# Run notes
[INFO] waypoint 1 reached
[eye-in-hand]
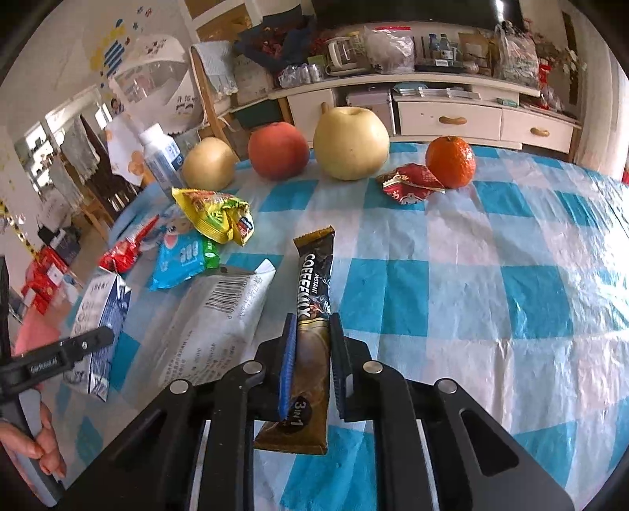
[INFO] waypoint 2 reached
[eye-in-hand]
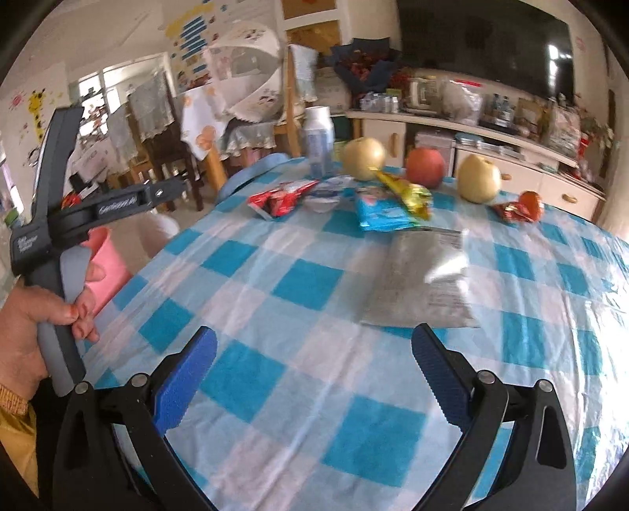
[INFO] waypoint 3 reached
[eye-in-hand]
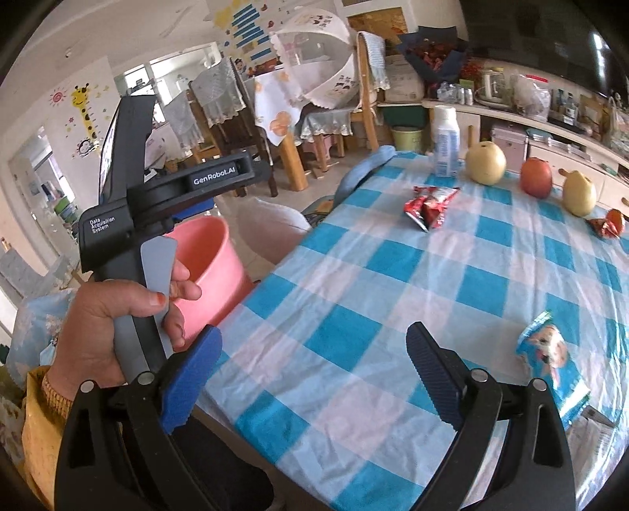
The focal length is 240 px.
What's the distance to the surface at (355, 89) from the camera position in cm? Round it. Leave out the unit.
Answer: 113
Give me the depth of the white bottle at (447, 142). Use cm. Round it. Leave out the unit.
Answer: 34
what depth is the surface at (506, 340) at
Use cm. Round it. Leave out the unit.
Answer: 17
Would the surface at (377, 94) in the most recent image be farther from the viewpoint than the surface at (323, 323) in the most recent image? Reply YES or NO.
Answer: YES
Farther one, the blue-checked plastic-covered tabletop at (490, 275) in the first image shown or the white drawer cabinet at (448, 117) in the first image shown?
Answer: white drawer cabinet
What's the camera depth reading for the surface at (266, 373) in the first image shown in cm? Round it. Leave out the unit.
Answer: 8
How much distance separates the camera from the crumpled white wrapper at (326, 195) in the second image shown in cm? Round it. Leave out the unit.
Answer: 34
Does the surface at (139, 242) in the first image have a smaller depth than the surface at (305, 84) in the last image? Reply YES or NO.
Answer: YES
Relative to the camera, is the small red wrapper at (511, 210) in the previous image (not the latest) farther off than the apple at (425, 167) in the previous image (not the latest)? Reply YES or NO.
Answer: NO
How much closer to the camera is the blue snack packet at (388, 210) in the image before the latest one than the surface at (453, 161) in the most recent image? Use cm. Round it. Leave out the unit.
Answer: 8
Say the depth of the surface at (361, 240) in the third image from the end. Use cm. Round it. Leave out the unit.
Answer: 19
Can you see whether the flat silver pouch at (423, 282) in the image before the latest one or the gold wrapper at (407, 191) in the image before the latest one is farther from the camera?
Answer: gold wrapper
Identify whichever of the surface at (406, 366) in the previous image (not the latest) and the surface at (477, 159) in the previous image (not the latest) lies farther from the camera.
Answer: surface at (477, 159) in the previous image (not the latest)
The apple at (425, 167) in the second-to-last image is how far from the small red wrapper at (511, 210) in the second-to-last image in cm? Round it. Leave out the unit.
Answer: 16
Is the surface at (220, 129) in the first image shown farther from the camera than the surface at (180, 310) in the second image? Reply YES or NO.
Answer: YES
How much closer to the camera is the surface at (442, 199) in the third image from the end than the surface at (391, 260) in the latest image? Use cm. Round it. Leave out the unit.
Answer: 8
